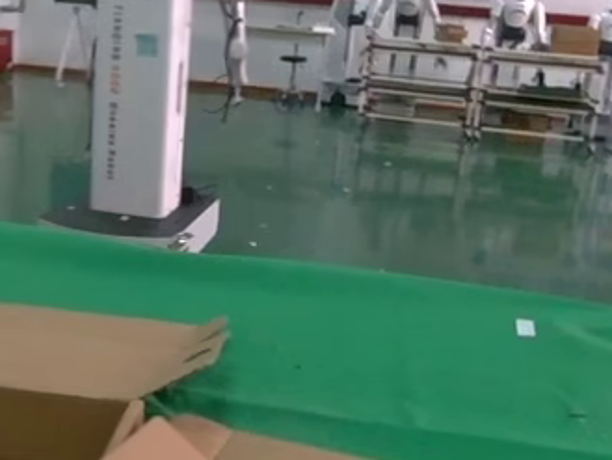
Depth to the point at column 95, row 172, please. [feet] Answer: 8.4
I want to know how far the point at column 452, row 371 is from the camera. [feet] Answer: 2.0
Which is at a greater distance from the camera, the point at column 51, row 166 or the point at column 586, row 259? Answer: point at column 51, row 166
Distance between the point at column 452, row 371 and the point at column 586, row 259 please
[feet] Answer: 10.1
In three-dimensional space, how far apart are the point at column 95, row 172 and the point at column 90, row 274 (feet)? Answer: 6.2
